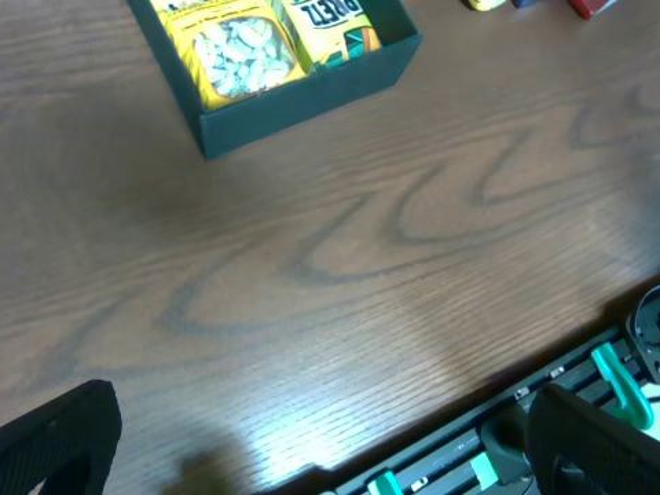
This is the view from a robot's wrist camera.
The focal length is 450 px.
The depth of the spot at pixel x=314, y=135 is 42.2 centimetres.
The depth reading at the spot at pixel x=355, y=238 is 41.0 centimetres.
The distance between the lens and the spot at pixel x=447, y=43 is 47.5 centimetres.
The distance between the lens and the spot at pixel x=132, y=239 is 37.0 centimetres.
